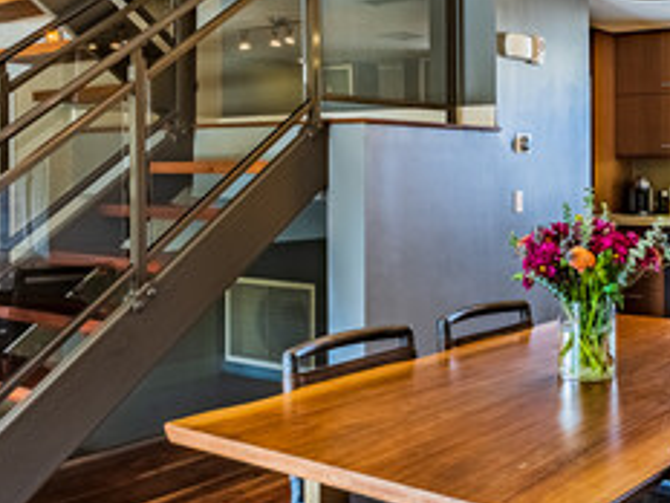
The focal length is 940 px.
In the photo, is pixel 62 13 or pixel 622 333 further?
pixel 62 13

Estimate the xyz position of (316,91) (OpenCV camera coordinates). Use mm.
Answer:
(-68, -722, 4290)

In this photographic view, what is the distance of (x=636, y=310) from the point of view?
21.8 ft

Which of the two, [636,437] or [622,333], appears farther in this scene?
[622,333]

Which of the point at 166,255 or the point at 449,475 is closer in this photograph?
the point at 449,475

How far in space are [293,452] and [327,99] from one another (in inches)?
104

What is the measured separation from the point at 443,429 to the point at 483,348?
90cm

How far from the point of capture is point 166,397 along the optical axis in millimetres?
4745

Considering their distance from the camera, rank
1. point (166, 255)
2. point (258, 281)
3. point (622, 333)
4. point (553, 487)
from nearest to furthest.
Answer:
point (553, 487) < point (622, 333) < point (166, 255) < point (258, 281)

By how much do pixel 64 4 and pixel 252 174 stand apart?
3.23 feet

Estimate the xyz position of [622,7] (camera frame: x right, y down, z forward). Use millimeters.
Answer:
(1872, -1593, 5863)

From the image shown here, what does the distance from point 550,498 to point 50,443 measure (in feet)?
6.76

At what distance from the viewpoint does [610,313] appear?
2451mm

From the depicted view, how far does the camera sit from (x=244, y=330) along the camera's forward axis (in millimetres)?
4699

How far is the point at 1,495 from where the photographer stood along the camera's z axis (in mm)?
3177

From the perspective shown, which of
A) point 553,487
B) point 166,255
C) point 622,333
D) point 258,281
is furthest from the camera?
point 258,281

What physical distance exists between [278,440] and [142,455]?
8.96 ft

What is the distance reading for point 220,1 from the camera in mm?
4476

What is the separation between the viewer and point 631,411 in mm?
2147

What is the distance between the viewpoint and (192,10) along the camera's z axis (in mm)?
3878

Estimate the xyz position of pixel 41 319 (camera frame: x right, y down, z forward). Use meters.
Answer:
(-0.94, 0.21, 3.40)

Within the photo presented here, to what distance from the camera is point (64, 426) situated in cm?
329

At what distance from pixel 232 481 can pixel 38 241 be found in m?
1.34
